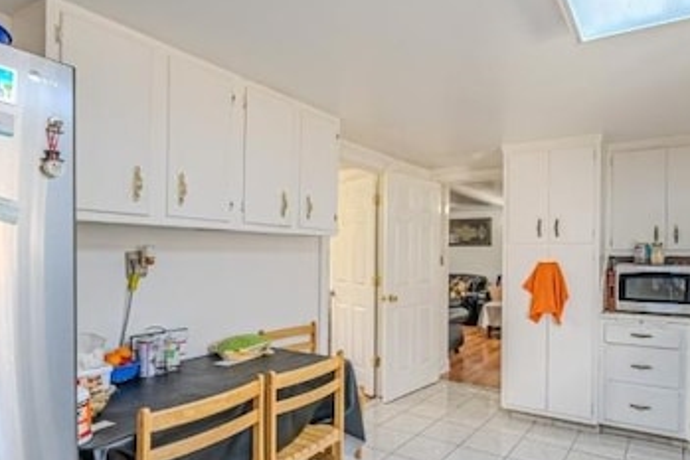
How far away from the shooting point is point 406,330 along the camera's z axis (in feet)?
13.2

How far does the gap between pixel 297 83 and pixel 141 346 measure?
1.51m

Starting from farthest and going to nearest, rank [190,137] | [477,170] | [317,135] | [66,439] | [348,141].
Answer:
1. [477,170]
2. [348,141]
3. [317,135]
4. [190,137]
5. [66,439]

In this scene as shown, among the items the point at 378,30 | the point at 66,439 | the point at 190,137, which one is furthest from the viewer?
the point at 190,137

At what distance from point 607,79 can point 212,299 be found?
2433 millimetres

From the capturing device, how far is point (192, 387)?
2.00 m

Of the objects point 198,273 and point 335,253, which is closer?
point 198,273

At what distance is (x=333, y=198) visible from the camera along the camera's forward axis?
9.81ft

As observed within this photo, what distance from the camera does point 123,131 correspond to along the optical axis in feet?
6.70

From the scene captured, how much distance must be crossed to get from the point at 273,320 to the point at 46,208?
188 cm

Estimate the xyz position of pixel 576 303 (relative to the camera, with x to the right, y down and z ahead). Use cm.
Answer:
(179, 56, 306)

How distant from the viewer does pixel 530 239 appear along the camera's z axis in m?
3.32

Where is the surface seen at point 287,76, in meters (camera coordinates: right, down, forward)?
(-0.25, -0.78, 2.41)

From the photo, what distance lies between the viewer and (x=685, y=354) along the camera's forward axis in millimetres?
2605

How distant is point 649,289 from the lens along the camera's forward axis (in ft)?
9.47

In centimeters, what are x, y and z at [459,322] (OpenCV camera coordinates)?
(165, 130, 586)

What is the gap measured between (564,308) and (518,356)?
0.55m

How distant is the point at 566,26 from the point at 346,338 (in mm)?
3221

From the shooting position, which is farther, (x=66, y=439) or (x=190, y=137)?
(x=190, y=137)

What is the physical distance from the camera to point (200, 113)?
2.31 m

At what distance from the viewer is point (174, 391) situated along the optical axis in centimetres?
195

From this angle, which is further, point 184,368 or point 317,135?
point 317,135

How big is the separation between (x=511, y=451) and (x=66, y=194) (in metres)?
2.85
